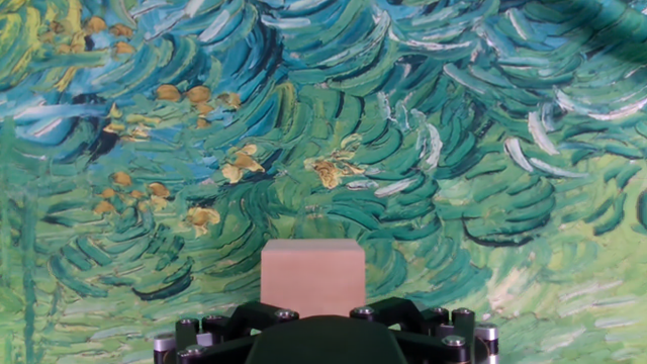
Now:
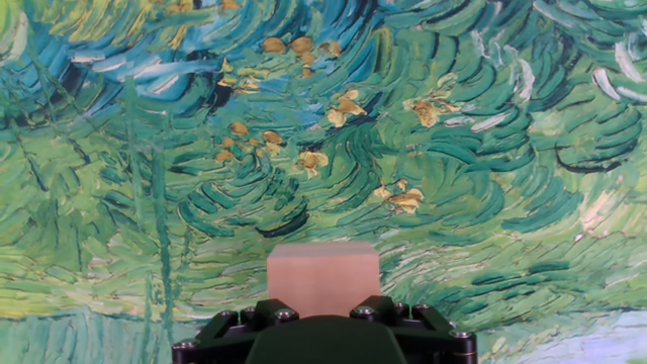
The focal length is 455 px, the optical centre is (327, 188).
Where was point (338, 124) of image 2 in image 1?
[233, 180]
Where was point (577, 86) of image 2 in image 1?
[488, 155]
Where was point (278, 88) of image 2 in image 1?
[169, 138]
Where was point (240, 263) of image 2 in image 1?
[112, 327]
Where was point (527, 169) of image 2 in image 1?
[431, 239]
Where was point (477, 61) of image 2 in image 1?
[383, 123]
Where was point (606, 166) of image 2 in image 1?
[517, 241]
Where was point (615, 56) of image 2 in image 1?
[528, 125]
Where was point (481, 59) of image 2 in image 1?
[387, 121]
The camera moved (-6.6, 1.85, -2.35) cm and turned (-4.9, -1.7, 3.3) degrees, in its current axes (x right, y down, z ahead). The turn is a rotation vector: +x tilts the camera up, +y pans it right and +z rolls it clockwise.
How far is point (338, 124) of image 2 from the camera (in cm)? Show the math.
In image 1: (233, 180)
Lens distortion: small
With the camera's turn undone = (233, 180) rotated by (4.9, 1.7, -3.3) degrees = (245, 146)
Parallax in x = 245 - 338 = -93 px
Pixels from centre = 245 - 327 = -82 px
Depth = (focal length · move right - pixels from centre · move ahead) / parallax = (455 · (-6.6) - (-82) · (-2.35)) / (-93) = (-3003 - 192.7) / (-93) = -3195.7 / (-93) = 34.4 cm
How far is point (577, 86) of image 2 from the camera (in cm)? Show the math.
In image 1: (488, 155)
Lens distortion: small
With the camera's turn undone = (488, 155) rotated by (4.9, 1.7, -3.3) degrees = (502, 105)
Parallax in x = 502 - 577 = -75 px
Pixels from centre = 502 - 327 = 175 px
Depth = (focal length · move right - pixels from centre · move ahead) / parallax = (455 · (-6.6) - 175 · (-2.35)) / (-75) = (-3003 - (-411.25)) / (-75) = -2591.75 / (-75) = 34.6 cm
